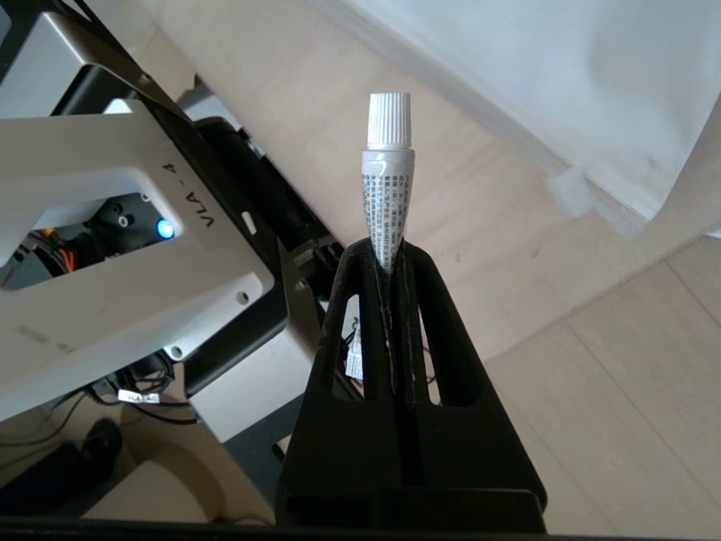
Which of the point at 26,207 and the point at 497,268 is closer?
the point at 497,268

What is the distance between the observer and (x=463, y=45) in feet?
0.59

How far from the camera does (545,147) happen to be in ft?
0.59

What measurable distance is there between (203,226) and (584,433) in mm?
968

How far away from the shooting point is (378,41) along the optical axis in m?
0.19

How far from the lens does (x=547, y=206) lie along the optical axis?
186mm

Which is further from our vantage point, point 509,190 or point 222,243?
point 222,243

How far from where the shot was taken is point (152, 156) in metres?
0.37

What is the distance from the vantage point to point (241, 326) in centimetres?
41.1

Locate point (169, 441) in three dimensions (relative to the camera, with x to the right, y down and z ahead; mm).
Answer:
(-657, 584, 1620)

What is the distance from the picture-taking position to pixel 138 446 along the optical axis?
5.535 ft

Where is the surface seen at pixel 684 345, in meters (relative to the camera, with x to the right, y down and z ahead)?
(0.594, 0.137, 0.903)

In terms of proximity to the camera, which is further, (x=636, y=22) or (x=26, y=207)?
(x=26, y=207)

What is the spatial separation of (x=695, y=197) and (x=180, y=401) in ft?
1.55

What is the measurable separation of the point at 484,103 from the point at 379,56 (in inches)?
1.79

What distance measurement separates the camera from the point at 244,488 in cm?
155.4

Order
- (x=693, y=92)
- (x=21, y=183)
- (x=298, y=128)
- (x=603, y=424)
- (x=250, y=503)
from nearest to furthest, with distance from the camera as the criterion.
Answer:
(x=693, y=92), (x=298, y=128), (x=21, y=183), (x=603, y=424), (x=250, y=503)

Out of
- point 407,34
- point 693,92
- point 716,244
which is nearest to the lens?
point 693,92

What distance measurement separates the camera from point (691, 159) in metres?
0.17

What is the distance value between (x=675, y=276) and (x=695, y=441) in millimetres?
338

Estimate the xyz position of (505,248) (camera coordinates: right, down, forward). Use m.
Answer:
(0.058, -0.009, 0.196)

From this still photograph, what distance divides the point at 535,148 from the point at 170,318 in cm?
24.4

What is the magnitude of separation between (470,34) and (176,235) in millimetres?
256
